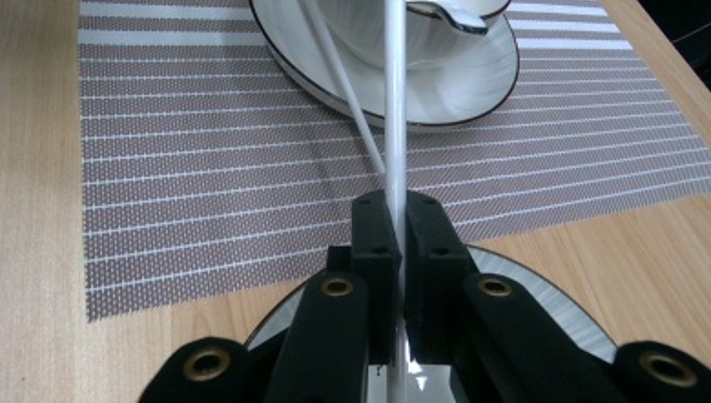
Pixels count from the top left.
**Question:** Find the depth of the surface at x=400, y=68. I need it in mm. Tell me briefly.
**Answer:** 95 mm from the camera.

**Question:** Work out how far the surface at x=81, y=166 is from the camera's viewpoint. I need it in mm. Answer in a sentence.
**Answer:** The surface at x=81, y=166 sits about 184 mm away.

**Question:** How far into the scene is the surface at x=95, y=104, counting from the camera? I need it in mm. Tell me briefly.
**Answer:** About 201 mm.

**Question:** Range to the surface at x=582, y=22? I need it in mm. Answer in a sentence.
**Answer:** It's roughly 375 mm from the lens.

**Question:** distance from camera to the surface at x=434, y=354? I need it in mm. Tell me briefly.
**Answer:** Depth: 78 mm.

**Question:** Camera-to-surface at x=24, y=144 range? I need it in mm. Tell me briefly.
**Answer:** Estimated at 182 mm.

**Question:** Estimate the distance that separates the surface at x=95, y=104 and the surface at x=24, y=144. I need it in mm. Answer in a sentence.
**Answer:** That's roughly 36 mm.

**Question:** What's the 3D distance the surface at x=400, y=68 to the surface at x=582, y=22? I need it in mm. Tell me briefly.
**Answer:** Looks like 372 mm.

